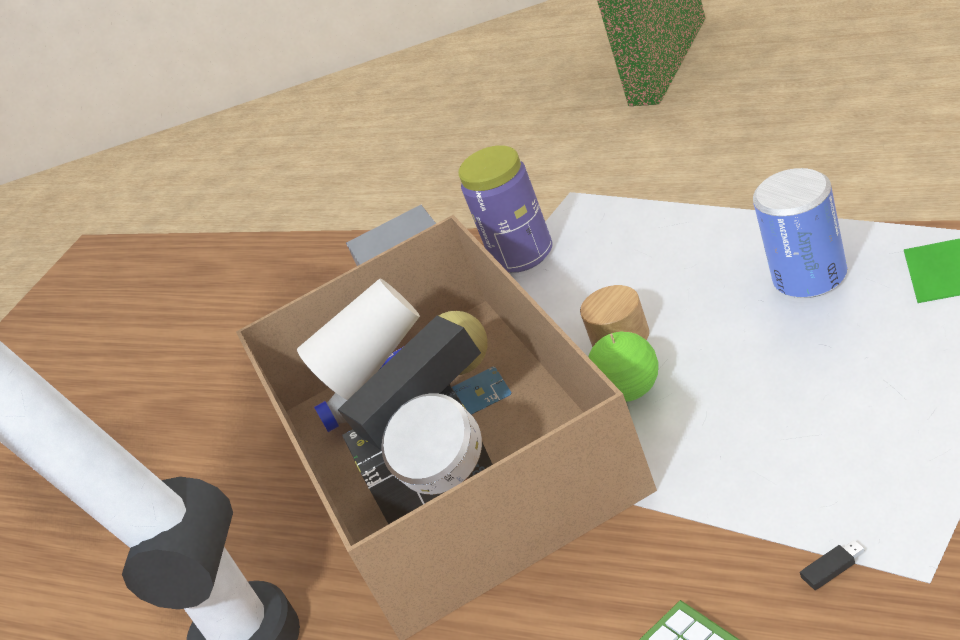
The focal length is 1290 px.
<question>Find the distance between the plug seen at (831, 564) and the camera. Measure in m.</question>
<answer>1.01</answer>
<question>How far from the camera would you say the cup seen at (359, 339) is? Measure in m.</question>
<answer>1.25</answer>
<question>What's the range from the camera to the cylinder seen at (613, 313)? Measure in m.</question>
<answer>1.28</answer>
